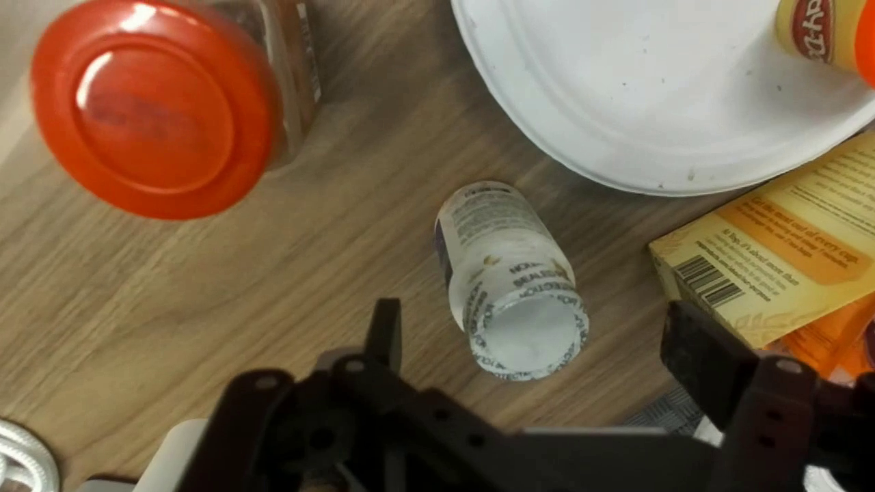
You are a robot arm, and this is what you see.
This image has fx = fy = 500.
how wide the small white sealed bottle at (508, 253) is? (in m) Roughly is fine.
0.04m
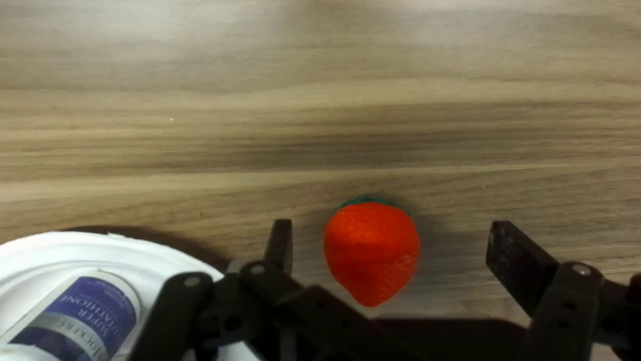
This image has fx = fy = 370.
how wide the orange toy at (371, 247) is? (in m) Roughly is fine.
0.04m
